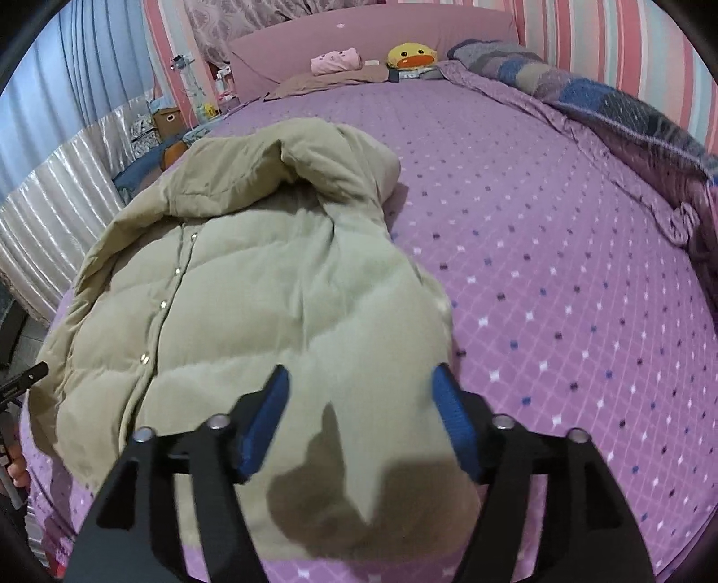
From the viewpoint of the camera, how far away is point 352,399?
146 millimetres

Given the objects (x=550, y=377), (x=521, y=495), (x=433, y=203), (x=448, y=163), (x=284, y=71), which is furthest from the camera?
(x=284, y=71)

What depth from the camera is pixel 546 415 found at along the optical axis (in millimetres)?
174

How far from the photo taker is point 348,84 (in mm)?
1180

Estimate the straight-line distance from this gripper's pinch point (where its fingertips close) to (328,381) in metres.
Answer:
0.041

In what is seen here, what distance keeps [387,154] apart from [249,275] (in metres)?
0.253

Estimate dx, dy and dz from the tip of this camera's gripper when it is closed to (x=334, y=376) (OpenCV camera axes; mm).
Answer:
(-16, 12, 31)

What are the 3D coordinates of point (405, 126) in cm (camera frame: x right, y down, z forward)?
(11.4, -42.4, 59.6)

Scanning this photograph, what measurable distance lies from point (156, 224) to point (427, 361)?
0.531 metres

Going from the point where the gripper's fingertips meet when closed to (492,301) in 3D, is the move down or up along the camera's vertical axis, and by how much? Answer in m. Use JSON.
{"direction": "up", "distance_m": 0.031}

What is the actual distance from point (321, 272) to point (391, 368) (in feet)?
0.394

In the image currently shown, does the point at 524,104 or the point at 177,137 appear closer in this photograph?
the point at 524,104

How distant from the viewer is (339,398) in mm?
151

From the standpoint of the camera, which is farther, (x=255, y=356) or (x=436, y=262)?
(x=436, y=262)

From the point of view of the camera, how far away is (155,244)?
0.372 meters

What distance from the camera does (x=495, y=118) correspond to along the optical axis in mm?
604

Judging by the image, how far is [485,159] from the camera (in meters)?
0.444

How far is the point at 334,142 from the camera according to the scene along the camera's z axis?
0.289 metres

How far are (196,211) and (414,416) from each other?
16.94 inches

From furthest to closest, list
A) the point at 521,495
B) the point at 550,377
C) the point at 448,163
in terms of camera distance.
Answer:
the point at 448,163 > the point at 550,377 > the point at 521,495

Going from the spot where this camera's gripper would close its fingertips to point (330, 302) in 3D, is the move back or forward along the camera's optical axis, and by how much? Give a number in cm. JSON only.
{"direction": "forward", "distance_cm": 7.9}

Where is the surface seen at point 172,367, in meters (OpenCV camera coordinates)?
(-0.162, 0.062, 0.195)

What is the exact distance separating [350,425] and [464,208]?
0.322 metres

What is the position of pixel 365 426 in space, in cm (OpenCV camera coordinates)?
(0.3, 6.9, 13.6)

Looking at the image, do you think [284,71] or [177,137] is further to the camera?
[177,137]

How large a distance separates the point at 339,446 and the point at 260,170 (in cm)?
32.0

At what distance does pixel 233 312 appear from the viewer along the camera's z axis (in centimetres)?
23.1
